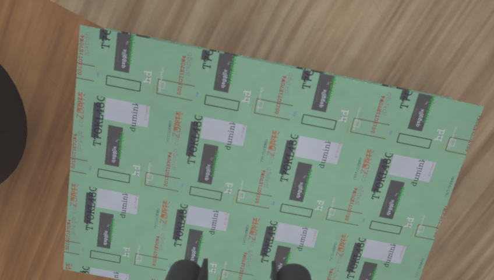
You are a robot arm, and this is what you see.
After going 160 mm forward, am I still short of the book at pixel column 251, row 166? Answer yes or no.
No
